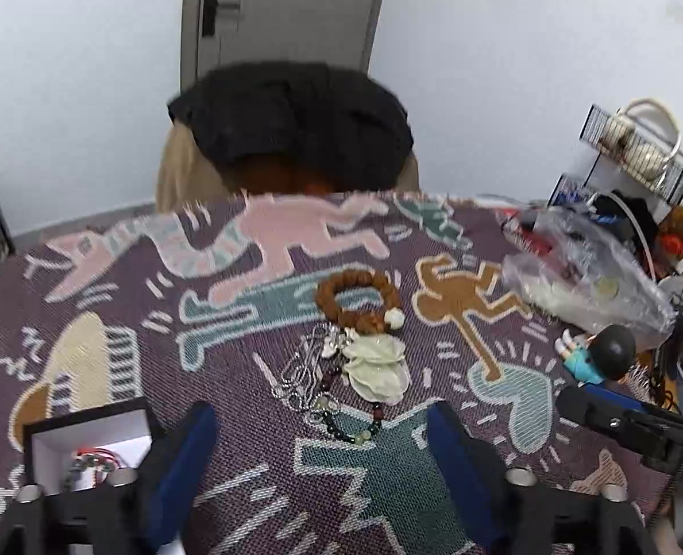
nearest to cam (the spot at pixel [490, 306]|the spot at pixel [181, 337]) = spot at pixel [181, 337]
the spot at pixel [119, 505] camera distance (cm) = 5.7
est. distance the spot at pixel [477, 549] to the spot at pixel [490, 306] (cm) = 29.0
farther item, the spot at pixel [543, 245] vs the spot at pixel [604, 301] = spot at pixel [543, 245]
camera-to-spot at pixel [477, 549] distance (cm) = 20.3
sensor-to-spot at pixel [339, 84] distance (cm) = 64.5
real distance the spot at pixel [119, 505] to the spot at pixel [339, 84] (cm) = 74.0
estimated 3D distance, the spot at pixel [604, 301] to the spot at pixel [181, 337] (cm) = 50.6
